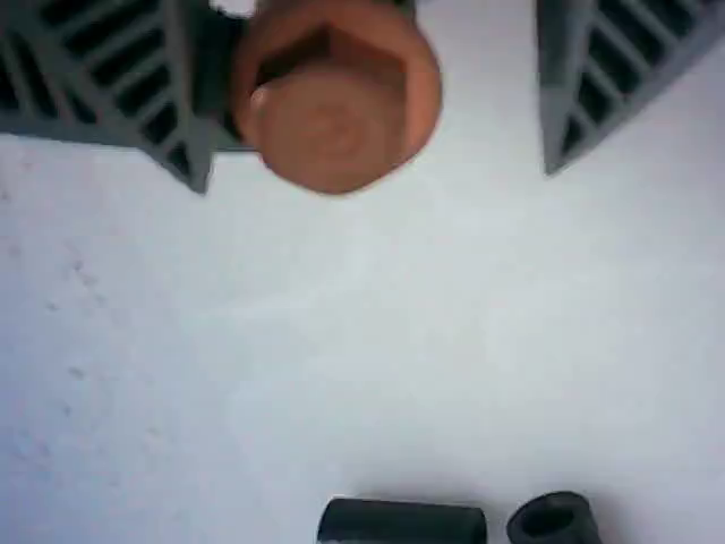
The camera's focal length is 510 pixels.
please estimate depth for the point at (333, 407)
18.1 centimeters
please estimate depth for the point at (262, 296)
18.7 centimeters
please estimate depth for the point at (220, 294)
18.2 centimeters
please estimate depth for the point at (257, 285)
18.8 centimeters
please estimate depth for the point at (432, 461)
18.6 centimeters
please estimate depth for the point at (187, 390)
16.8 centimeters
